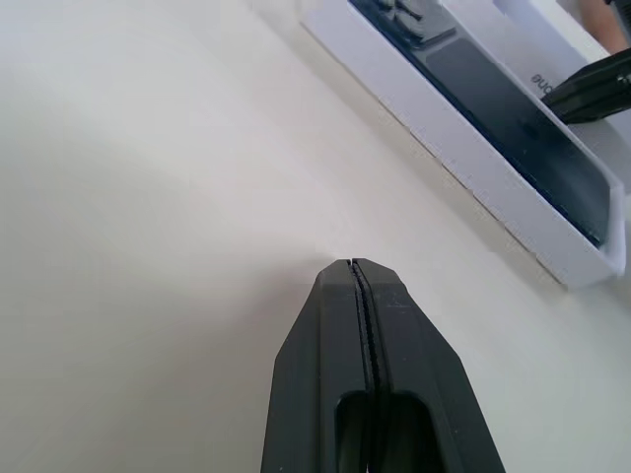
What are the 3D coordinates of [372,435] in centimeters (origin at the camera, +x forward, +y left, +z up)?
(6.1, -0.9, -3.0)

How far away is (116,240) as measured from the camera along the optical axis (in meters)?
0.087

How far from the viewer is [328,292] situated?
0.250 ft

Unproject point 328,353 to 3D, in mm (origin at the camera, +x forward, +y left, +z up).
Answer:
(62, -2, -18)

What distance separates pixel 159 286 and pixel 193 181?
31mm

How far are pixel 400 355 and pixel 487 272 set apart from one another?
0.308 ft

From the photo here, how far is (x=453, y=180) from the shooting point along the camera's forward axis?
15.8cm

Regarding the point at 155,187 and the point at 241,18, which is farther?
the point at 241,18

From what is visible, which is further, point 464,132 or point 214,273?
point 464,132

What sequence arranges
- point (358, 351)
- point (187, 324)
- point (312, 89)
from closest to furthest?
1. point (358, 351)
2. point (187, 324)
3. point (312, 89)

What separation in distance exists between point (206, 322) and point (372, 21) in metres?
0.123

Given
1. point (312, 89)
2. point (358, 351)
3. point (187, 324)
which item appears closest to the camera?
point (358, 351)

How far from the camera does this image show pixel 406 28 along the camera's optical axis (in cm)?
15.4

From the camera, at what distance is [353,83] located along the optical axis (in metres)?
0.156

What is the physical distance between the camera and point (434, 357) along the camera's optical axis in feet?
0.211

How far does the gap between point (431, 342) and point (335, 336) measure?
0.055 ft

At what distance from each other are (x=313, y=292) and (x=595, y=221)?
0.444 feet

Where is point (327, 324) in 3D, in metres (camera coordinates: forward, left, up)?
(0.067, -0.002, -0.014)

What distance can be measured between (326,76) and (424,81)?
0.121 feet

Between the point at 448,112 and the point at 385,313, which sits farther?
the point at 448,112

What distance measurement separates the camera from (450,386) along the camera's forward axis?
6.0 centimetres

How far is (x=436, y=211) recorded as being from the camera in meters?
0.143

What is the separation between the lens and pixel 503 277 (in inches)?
5.71
